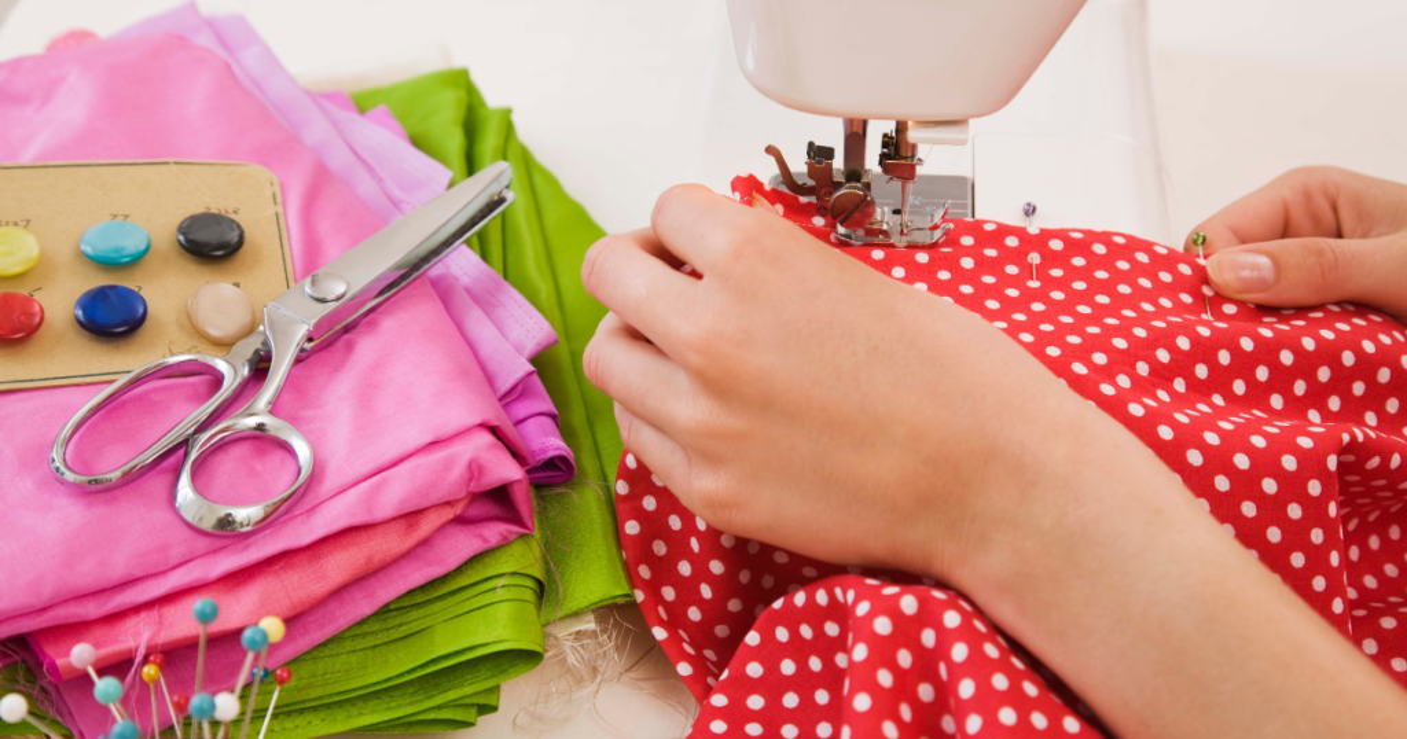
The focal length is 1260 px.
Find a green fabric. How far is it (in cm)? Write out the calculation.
Pixel: (559, 297)
Opposite edges: (462, 69), (618, 598)
Size in the image = √((618 − 462)² + (598 − 69)²) = 552 px
Physical size ≈ 23.4 cm
Depth = focal length × physical size ÷ size in the image = 1260 × 23.4 ÷ 552 = 53.4 cm
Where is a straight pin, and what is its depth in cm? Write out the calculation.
Pixel: (204, 620)
Opposite edges: (193, 732), (208, 599)
Size in the image = √((208 − 193)² + (732 − 599)²) = 134 px
Physical size ≈ 3.5 cm
Depth = focal length × physical size ÷ size in the image = 1260 × 3.5 ÷ 134 = 32.9 cm
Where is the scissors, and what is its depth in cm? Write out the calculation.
Pixel: (286, 348)
Opposite edges: (100, 488), (506, 166)
Size in the image = √((506 − 100)² + (488 − 166)²) = 518 px
Physical size ≈ 17.9 cm
Depth = focal length × physical size ÷ size in the image = 1260 × 17.9 ÷ 518 = 43.5 cm
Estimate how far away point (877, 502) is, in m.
0.342
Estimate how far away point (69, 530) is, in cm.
37.4
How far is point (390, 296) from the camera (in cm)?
46.2
